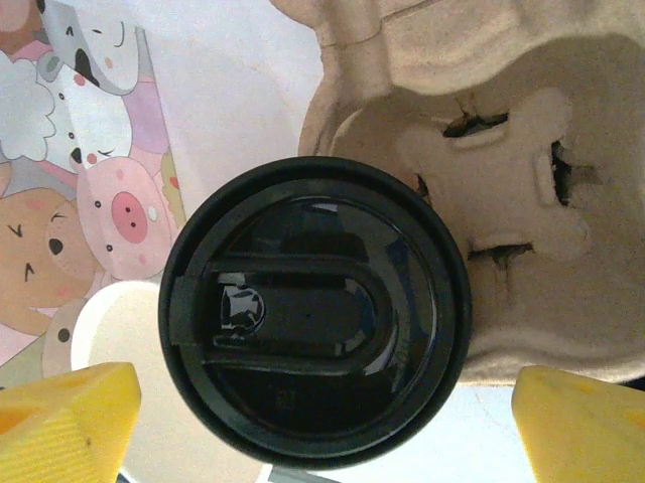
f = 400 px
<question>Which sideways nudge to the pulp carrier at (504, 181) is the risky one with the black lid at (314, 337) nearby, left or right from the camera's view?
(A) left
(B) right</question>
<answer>(A) left</answer>
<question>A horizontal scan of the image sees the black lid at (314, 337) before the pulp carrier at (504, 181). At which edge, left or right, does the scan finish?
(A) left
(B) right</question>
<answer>(B) right</answer>
